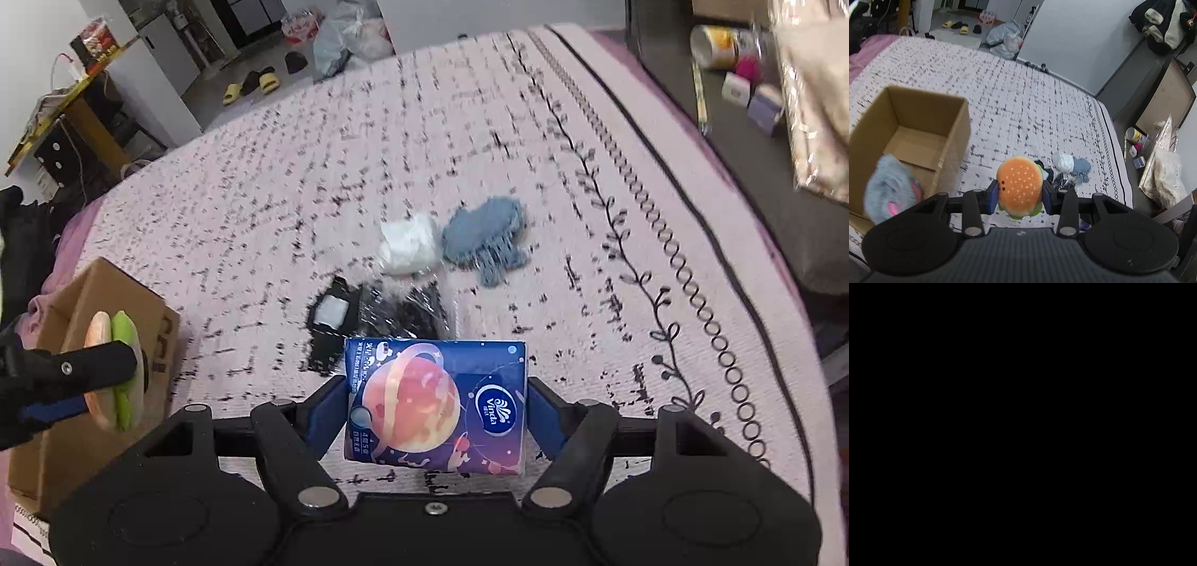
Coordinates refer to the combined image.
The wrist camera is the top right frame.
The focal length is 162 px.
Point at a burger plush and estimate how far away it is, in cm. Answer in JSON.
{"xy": [1019, 185], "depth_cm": 13.1}
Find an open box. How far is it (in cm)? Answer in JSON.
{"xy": [914, 130], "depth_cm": 25.0}
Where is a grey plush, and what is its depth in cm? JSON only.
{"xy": [890, 187], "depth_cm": 13.6}
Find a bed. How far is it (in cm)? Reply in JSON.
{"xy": [1023, 113], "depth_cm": 39.5}
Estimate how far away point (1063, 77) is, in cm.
147.0
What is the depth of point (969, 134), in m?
0.247
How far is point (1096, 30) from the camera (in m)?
1.013
